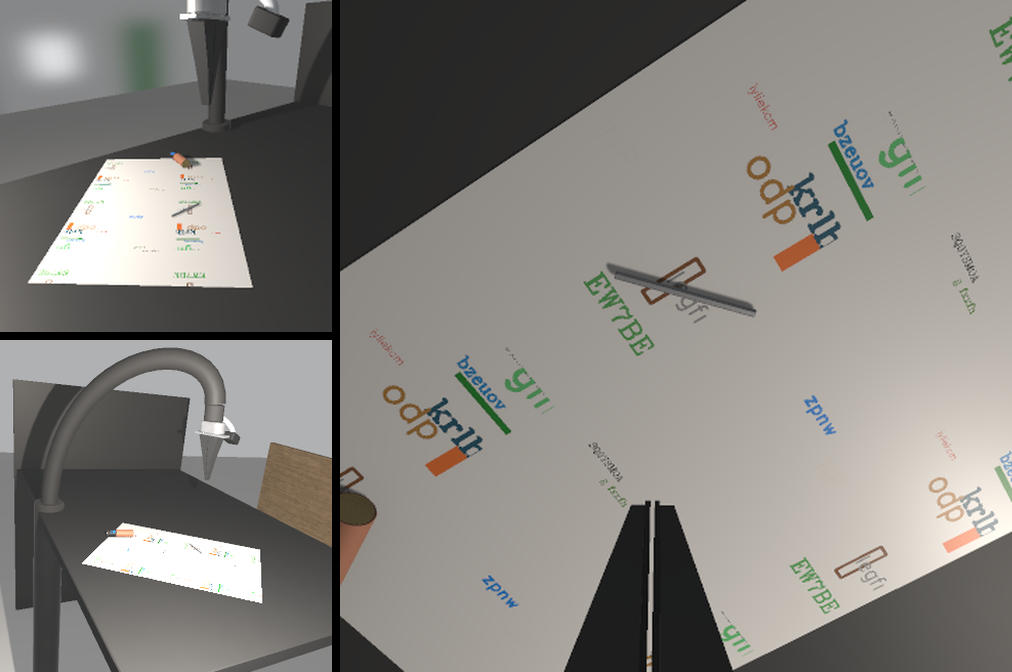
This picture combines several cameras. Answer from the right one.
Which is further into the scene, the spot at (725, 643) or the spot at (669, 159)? The spot at (725, 643)
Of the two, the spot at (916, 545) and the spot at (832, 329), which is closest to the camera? The spot at (832, 329)
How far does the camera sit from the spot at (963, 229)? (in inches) ~11.7 in
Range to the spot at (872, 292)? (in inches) ~12.0 in
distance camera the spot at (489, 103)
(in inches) ~10.5 in
